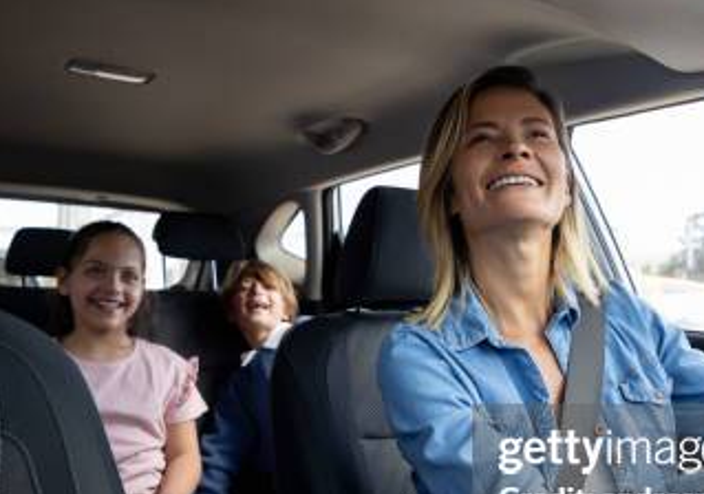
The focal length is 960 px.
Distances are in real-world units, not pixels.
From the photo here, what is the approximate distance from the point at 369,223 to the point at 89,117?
1.97m

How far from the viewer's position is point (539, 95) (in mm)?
1654

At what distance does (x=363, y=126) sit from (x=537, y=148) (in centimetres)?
198

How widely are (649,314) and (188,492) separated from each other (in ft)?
4.96

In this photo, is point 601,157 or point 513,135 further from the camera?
point 601,157

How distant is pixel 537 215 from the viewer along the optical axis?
1497 mm

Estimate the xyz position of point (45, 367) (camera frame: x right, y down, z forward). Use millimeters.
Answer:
(-426, 167, 1328)

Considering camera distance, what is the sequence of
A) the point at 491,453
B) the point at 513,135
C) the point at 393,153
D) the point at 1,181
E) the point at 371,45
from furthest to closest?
the point at 1,181, the point at 393,153, the point at 371,45, the point at 513,135, the point at 491,453

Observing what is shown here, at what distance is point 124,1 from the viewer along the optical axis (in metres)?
2.56

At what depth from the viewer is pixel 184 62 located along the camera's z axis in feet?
9.87

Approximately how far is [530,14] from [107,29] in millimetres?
1170

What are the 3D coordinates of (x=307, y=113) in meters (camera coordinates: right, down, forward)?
(-0.16, -0.48, 3.49)

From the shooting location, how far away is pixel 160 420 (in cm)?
271

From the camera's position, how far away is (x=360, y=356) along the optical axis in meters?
1.79

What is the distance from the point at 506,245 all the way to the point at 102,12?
1.56m

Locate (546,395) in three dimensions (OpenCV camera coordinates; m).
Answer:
(0.29, 0.22, 1.40)

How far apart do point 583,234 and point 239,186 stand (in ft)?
9.48

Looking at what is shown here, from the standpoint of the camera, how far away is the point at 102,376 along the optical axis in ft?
8.87

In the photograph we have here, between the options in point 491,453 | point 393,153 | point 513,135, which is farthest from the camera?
point 393,153

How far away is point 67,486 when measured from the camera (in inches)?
49.2

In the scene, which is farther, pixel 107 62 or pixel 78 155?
pixel 78 155

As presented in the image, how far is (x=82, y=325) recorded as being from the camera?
2816 millimetres

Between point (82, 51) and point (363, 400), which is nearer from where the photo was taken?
point (363, 400)
